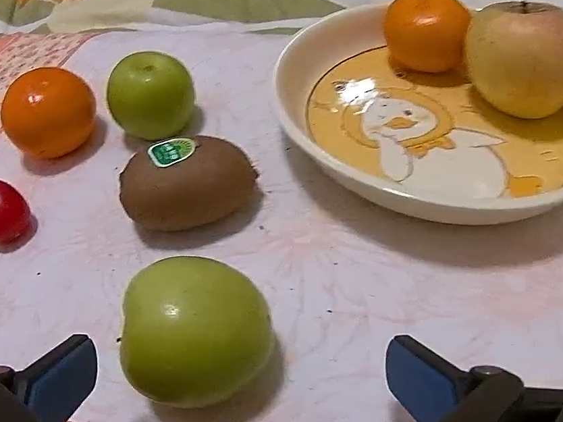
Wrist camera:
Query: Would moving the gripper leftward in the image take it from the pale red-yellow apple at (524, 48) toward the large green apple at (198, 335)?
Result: yes
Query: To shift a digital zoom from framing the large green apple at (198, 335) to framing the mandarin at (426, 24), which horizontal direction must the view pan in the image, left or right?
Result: right
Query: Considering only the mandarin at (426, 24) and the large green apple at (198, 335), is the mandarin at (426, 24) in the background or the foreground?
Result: the background
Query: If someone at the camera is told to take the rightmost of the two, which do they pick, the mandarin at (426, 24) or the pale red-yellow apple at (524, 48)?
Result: the pale red-yellow apple
